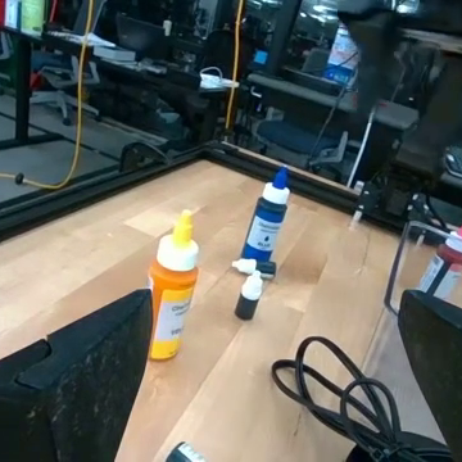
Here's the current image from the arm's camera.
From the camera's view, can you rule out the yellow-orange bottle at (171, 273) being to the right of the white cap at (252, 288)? yes
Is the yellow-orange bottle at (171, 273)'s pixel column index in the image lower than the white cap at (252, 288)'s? yes
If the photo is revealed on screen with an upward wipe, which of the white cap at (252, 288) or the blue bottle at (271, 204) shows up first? the white cap
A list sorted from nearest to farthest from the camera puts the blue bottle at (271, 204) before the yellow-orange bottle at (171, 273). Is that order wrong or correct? wrong
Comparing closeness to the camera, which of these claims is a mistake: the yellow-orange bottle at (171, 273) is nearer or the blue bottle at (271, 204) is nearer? the blue bottle is nearer
